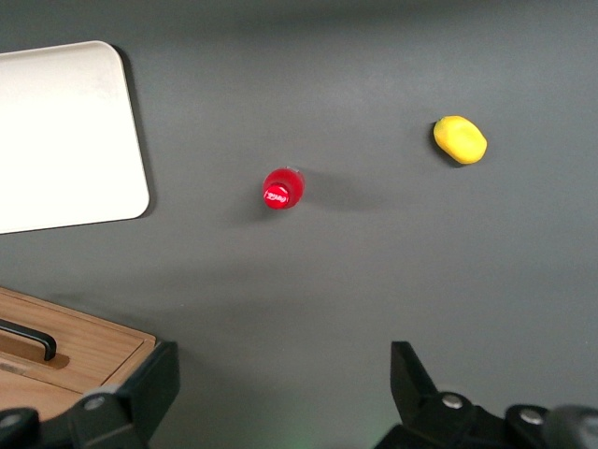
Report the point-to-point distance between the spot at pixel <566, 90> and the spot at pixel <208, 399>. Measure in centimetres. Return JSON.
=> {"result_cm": 76.3}
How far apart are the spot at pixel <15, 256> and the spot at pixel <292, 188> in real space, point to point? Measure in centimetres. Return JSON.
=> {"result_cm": 50.0}
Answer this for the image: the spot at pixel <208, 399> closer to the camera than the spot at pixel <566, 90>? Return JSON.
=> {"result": false}
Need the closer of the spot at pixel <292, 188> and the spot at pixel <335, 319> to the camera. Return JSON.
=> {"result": "spot at pixel <292, 188>"}
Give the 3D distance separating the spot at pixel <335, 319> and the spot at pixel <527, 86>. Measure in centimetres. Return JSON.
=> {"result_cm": 46.3}
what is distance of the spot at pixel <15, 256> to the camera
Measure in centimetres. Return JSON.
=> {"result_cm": 59.1}
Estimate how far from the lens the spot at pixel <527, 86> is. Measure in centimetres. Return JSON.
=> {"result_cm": 52.7}
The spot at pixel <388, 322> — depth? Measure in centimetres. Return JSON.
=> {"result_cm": 60.3}
